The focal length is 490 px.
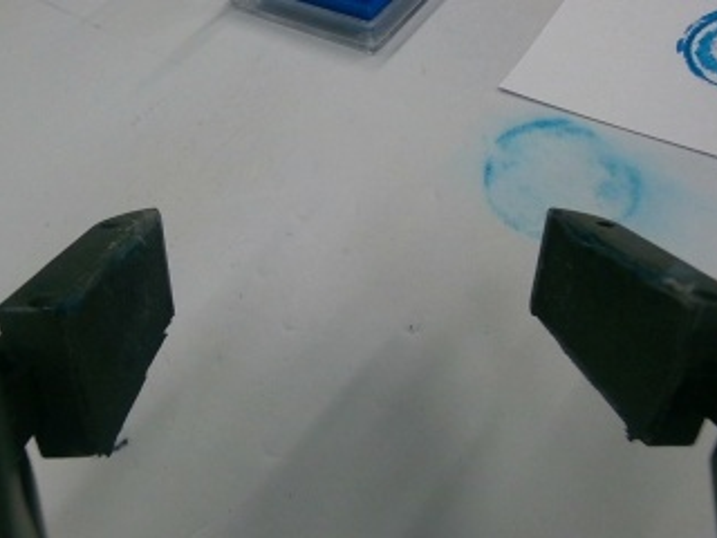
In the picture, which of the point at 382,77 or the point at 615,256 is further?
the point at 382,77

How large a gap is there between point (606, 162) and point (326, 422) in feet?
0.387

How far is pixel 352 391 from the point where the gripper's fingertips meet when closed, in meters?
0.045

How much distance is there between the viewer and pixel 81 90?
22.0 centimetres

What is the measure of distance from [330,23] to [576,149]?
114 mm

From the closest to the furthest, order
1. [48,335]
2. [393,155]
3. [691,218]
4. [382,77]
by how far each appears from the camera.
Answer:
[48,335], [691,218], [393,155], [382,77]

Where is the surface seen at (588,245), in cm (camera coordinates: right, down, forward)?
(4.0, -0.4, 8.8)

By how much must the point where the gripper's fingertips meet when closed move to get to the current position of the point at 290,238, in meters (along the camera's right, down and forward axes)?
(-0.020, -0.005, 0.052)

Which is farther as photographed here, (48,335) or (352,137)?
(352,137)

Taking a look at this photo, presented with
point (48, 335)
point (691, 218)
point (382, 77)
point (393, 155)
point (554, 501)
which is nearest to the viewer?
point (48, 335)

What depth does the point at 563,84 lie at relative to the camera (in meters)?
0.177

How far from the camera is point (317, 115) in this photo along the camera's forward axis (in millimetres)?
188

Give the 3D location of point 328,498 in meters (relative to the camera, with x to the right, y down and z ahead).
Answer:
(-0.008, 0.057, 0.120)

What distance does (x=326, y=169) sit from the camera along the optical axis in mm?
173

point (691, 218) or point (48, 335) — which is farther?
point (691, 218)

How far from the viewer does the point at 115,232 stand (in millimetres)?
86

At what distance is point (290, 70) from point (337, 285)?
0.349 ft

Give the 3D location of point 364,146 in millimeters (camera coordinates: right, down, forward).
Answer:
(2, -44, 176)

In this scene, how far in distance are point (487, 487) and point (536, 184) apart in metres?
0.092

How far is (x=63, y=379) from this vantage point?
0.066m

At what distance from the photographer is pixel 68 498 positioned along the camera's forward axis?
0.127 m

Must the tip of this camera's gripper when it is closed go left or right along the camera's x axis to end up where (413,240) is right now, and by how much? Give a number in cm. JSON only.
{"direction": "right", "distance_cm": 1.9}

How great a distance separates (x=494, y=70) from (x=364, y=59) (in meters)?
0.052

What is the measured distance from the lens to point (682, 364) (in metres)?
0.072

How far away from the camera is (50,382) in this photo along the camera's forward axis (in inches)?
2.59

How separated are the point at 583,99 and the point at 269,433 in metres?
0.150

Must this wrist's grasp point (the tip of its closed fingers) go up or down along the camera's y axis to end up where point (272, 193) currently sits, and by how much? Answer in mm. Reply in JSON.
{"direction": "up", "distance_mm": 22}
